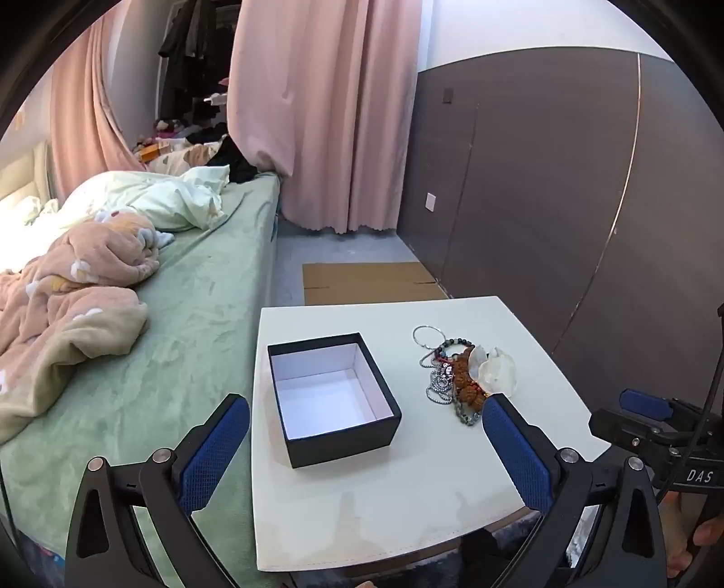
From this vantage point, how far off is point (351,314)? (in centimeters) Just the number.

43.0

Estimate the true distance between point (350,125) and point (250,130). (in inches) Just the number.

21.7

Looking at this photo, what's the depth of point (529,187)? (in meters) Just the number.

0.729

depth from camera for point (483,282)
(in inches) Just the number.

41.3

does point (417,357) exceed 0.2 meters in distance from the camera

Yes

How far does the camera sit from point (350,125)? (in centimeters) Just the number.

129.1

